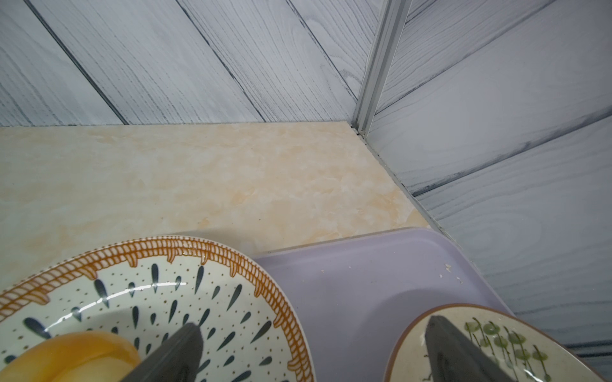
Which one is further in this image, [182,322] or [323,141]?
[323,141]

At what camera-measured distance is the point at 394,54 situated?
0.36m

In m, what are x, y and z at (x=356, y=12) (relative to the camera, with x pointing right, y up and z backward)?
(0.084, 0.281, -0.336)

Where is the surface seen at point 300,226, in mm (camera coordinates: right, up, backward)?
(-3, -24, -241)

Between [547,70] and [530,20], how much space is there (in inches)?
2.07

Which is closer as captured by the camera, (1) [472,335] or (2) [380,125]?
(1) [472,335]

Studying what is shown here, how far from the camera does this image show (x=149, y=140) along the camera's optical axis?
312 mm

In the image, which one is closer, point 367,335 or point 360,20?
point 367,335

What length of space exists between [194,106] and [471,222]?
44.2 centimetres

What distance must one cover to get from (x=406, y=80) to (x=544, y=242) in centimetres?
27.3

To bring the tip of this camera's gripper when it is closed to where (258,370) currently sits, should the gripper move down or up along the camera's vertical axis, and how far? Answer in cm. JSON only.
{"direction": "down", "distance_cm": 4.7}

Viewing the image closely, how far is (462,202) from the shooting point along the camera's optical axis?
292 mm

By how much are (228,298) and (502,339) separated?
0.686 ft

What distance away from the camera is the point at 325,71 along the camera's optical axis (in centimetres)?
37.5

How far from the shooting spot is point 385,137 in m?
0.41

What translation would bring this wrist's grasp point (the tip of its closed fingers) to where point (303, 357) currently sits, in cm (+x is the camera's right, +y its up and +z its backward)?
(-0.5, -3.2, -3.1)

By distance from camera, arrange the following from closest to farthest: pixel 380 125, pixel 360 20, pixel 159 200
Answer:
1. pixel 159 200
2. pixel 360 20
3. pixel 380 125

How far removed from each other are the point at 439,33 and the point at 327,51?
161mm

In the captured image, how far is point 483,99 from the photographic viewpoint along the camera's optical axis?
26.4 cm

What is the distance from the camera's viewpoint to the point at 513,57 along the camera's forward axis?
23.4 cm

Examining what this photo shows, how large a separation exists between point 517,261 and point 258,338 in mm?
294

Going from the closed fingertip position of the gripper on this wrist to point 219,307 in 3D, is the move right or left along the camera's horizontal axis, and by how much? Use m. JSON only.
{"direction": "left", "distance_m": 0.066}

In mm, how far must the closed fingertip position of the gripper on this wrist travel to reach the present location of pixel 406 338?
100

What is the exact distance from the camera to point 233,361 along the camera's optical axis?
13.9 cm

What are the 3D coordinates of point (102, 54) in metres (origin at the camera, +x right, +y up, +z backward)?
(-0.268, 0.186, -0.285)

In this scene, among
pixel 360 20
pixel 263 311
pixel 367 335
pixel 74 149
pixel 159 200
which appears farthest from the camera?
pixel 360 20

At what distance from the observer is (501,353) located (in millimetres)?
160
